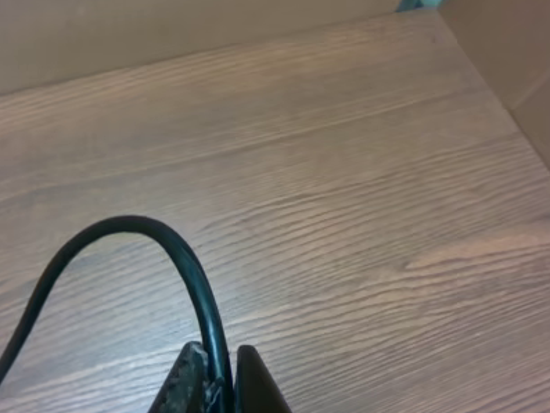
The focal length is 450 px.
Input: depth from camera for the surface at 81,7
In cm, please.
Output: That's 50.2 centimetres.
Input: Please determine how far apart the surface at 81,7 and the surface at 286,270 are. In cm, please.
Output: Approximately 39.0 centimetres.
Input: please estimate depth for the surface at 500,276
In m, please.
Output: About 0.566 metres.
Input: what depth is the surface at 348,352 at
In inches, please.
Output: About 19.7 inches.
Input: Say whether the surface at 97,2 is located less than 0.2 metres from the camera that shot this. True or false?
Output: False
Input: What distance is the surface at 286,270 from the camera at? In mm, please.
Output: The depth is 526 millimetres.
